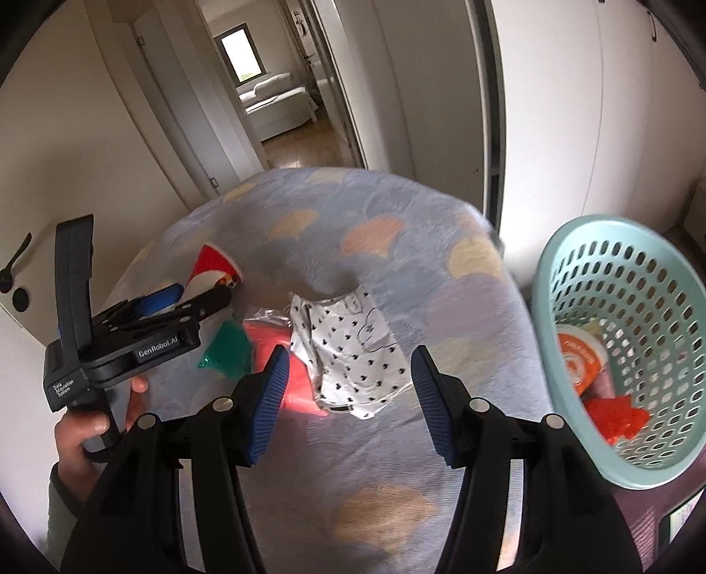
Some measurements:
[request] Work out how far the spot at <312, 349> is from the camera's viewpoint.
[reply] 14.8 cm.
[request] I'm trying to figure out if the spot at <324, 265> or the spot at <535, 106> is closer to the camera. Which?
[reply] The spot at <324, 265>.
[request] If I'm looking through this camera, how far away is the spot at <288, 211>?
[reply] 29.1 cm.
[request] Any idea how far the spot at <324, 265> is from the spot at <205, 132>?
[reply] 221.7 cm.
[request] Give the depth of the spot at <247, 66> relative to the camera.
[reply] 330.9 cm.
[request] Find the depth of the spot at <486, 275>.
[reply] 17.6 cm.
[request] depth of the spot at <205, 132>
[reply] 168.3 cm.
